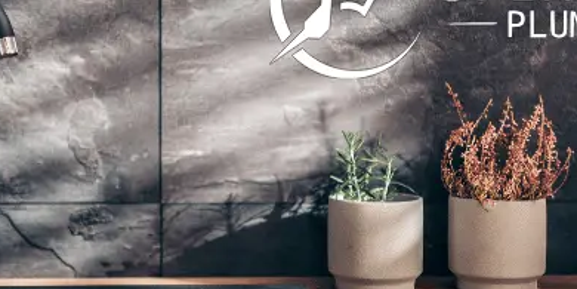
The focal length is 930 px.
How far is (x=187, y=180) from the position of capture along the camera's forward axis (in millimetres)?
1439

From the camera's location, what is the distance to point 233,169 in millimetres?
1448

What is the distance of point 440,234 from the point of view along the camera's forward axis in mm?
1490

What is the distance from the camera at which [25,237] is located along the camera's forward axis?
1407 mm

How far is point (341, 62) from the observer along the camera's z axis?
147 cm

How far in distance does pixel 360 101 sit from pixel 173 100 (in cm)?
29

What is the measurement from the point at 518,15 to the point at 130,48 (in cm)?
61

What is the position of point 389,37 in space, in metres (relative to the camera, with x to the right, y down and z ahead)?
(0.16, -0.17, 1.48)

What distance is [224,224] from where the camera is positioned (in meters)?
1.45

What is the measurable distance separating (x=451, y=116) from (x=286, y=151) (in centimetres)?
27

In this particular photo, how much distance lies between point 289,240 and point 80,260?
33 centimetres

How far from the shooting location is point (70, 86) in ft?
4.64

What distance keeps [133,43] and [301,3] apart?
0.87ft

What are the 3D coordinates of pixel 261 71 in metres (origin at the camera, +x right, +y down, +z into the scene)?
(-0.04, -0.11, 1.45)

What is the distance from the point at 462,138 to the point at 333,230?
10.4 inches

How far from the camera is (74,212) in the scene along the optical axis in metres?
1.42

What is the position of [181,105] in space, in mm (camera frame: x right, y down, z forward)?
(-166, -60, 1434)

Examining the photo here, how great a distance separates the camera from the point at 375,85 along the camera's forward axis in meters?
1.48
